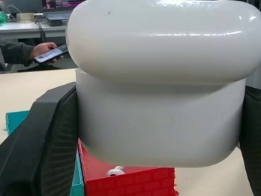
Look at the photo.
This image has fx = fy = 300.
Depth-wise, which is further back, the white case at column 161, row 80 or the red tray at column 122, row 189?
the red tray
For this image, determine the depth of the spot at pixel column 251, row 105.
84 mm
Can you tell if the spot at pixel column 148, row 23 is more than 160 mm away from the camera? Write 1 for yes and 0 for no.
0
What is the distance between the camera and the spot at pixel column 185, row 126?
86 mm
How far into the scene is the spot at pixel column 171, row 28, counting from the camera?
73 mm
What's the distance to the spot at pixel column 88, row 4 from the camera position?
79 mm
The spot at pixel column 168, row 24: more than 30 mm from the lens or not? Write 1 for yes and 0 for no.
1
